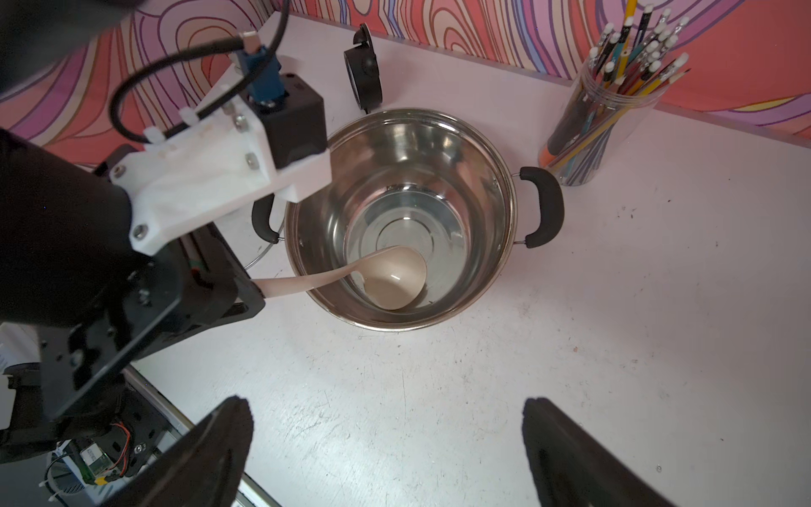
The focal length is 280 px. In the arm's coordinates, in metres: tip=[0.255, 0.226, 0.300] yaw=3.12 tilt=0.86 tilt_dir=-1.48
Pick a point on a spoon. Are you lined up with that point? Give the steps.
Spoon: at (393, 270)
Going straight down, the gripper lands at: (422, 389)
Gap right in the image ≈ -0.035 m
Gap up in the image ≈ 0.139 m
Image right, in the arm's axes = (cos(yaw), sin(yaw)) = (cos(3.12), sin(3.12)) = (-1.000, 0.022)
Image up, in the arm's axes = (-sin(yaw), cos(yaw)) = (-0.022, -1.000)
Move = gap right × image right + gap up × image up = -0.035 × (-1.000, 0.022) + 0.139 × (-0.022, -1.000) = (0.032, -0.140) m
Goal = tip + move = (0.255, 0.226) + (0.032, -0.140) = (0.287, 0.086) m
Distance to move = √(0.032² + (-0.140)²) = 0.144 m
Lined up (within 0.02 m)? 0.144 ≥ 0.02, so no
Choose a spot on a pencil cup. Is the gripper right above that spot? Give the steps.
Pencil cup: at (601, 115)
Going straight down, the gripper lands at: (422, 389)
Gap right in the image ≈ 0.212 m
Gap up in the image ≈ 0.269 m
Image right, in the arm's axes = (cos(yaw), sin(yaw)) = (cos(3.12), sin(3.12)) = (-1.000, 0.022)
Image up, in the arm's axes = (-sin(yaw), cos(yaw)) = (-0.022, -1.000)
Move = gap right × image right + gap up × image up = 0.212 × (-1.000, 0.022) + 0.269 × (-0.022, -1.000) = (-0.218, -0.264) m
Goal = tip + move = (0.255, 0.226) + (-0.218, -0.264) = (0.037, -0.038) m
Distance to move = √((-0.218)² + (-0.264)²) = 0.342 m
Lined up (within 0.02 m)? 0.342 ≥ 0.02, so no
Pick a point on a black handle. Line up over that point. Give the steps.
Black handle: at (550, 196)
Going straight down, the gripper lands at: (422, 389)
Gap right in the image ≈ 0.141 m
Gap up in the image ≈ 0.175 m
Image right, in the arm's axes = (cos(yaw), sin(yaw)) = (cos(3.12), sin(3.12)) = (-1.000, 0.022)
Image up, in the arm's axes = (-sin(yaw), cos(yaw)) = (-0.022, -1.000)
Move = gap right × image right + gap up × image up = 0.141 × (-1.000, 0.022) + 0.175 × (-0.022, -1.000) = (-0.145, -0.172) m
Goal = tip + move = (0.255, 0.226) + (-0.145, -0.172) = (0.110, 0.054) m
Distance to move = √((-0.145)² + (-0.172)²) = 0.225 m
Lined up already (within 0.02 m)? 0.225 ≥ 0.02, so no
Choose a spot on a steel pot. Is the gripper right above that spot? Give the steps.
Steel pot: at (420, 191)
Going straight down, the gripper lands at: (422, 389)
Gap right in the image ≈ 0.005 m
Gap up in the image ≈ 0.268 m
Image right, in the arm's axes = (cos(yaw), sin(yaw)) = (cos(3.12), sin(3.12)) = (-1.000, 0.022)
Image up, in the arm's axes = (-sin(yaw), cos(yaw)) = (-0.022, -1.000)
Move = gap right × image right + gap up × image up = 0.005 × (-1.000, 0.022) + 0.268 × (-0.022, -1.000) = (-0.011, -0.268) m
Goal = tip + move = (0.255, 0.226) + (-0.011, -0.268) = (0.244, -0.042) m
Distance to move = √((-0.011)² + (-0.268)²) = 0.268 m
Lined up (within 0.02 m)? 0.268 ≥ 0.02, so no
